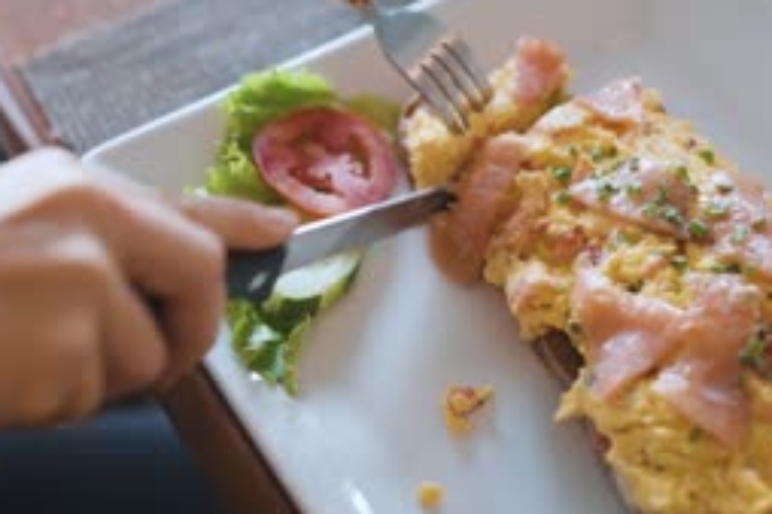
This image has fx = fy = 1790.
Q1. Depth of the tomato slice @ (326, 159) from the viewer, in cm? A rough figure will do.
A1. 60 cm

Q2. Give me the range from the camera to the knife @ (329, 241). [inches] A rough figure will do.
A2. 21 in

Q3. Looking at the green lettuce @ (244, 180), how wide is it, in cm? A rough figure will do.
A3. 6 cm

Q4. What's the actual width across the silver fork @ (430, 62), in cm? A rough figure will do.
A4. 2 cm

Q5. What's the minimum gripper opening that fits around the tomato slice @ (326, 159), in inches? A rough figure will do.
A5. 2 in

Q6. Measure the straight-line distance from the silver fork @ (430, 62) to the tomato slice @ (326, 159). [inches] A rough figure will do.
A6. 2 in

